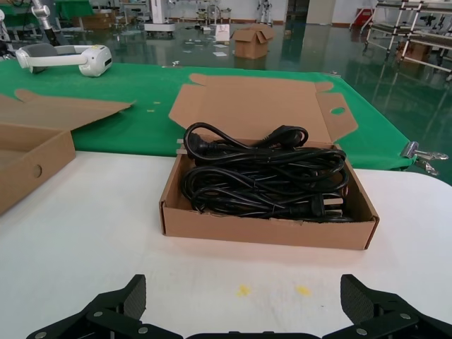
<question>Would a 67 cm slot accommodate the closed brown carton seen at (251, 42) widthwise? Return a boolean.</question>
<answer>True</answer>
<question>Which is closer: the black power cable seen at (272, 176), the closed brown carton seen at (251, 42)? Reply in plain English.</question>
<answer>In the depth comparison of the black power cable seen at (272, 176) and the closed brown carton seen at (251, 42), the closer one is the black power cable.</answer>
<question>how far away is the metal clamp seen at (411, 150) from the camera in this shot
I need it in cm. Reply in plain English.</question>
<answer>The camera is separated from the metal clamp seen at (411, 150) by 50.4 cm.</answer>
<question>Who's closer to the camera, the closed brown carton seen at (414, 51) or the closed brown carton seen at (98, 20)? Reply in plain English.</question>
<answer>Comparing how far the closed brown carton seen at (414, 51) and the closed brown carton seen at (98, 20) are from the camera, the nearer is the closed brown carton seen at (414, 51).</answer>
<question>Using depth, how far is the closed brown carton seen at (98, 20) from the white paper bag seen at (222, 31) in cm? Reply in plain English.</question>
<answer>The white paper bag seen at (222, 31) lies at a distance from the closed brown carton seen at (98, 20) of about 254.8 cm.</answer>
